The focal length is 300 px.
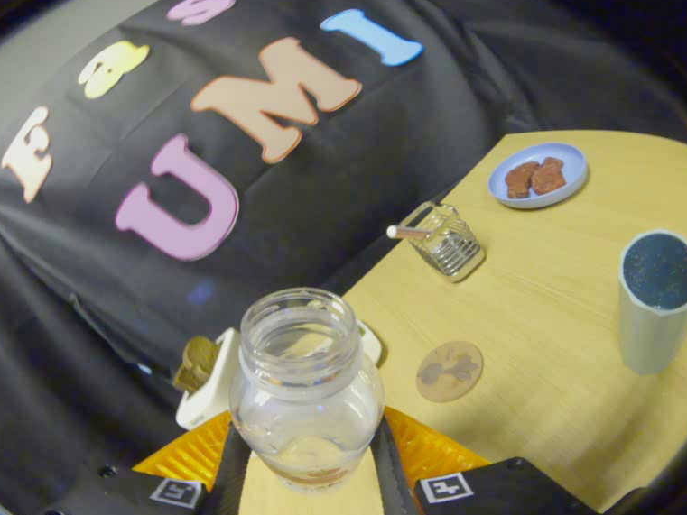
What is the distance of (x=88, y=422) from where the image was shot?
422 mm

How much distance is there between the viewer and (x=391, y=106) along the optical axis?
647 mm

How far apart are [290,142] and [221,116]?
18.1 cm

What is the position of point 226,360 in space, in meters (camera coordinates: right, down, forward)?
(-0.164, 0.163, 0.368)

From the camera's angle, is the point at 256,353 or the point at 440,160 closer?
the point at 256,353

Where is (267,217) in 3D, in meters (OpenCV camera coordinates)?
(-0.174, -0.109, 0.671)

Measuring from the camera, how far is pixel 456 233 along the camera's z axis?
0.383m

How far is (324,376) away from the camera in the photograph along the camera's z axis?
3.33 inches

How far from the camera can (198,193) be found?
2.036 feet

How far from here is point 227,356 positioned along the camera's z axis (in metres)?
0.376

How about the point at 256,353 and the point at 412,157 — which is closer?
the point at 256,353

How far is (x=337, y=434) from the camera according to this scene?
0.298 ft

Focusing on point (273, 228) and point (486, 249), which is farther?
point (273, 228)

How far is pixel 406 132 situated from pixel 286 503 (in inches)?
33.98

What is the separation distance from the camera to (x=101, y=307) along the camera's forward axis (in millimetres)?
628

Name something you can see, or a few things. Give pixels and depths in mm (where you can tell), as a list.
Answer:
- light wooden bench [542, 319]: 261 mm
- white square dish [208, 383]
- light blue plate [536, 175]: 442 mm
- round brown coaster [450, 371]: 288 mm
- ribbed clear glass tumbler [447, 240]

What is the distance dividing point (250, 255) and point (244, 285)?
8.9cm

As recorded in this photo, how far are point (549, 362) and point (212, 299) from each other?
0.717 meters
